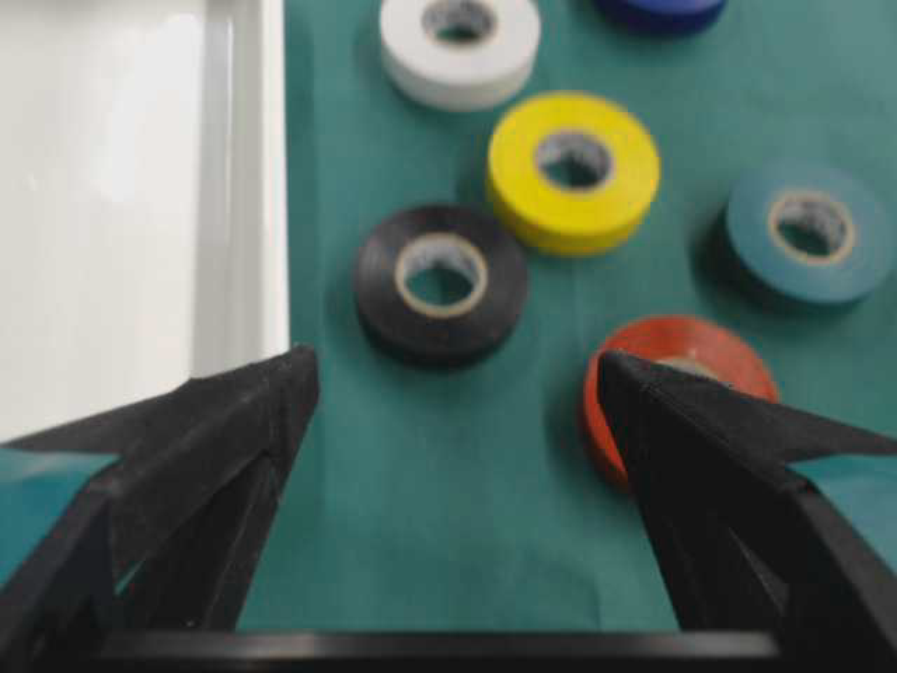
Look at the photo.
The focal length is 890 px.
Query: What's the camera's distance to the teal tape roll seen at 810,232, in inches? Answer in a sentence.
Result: The distance between the lens and the teal tape roll seen at 810,232 is 16 in.
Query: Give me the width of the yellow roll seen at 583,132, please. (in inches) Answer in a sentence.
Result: From the image, the width of the yellow roll seen at 583,132 is estimated at 3 in.
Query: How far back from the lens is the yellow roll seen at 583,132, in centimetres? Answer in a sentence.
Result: The camera sees the yellow roll seen at 583,132 at a depth of 39 cm.
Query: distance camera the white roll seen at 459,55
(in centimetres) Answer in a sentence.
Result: The distance from the camera to the white roll seen at 459,55 is 41 cm.
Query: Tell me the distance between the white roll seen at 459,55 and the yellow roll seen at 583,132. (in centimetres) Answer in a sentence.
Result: Measured in 3D, the distance from the white roll seen at 459,55 to the yellow roll seen at 583,132 is 7 cm.
